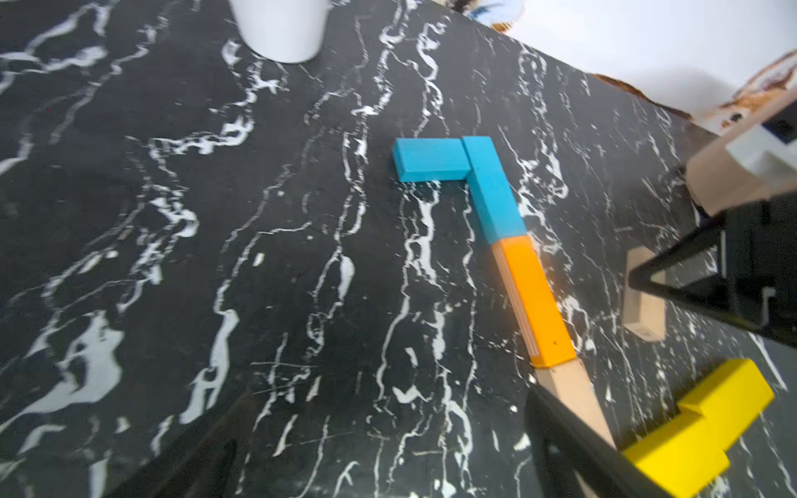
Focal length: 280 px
Operator: How far are you from the orange plank near column 543, row 329? Measure from the fingertips.
1) 34.0cm 2) 52.0cm 3) 22.2cm 4) 14.6cm
Robot: 4
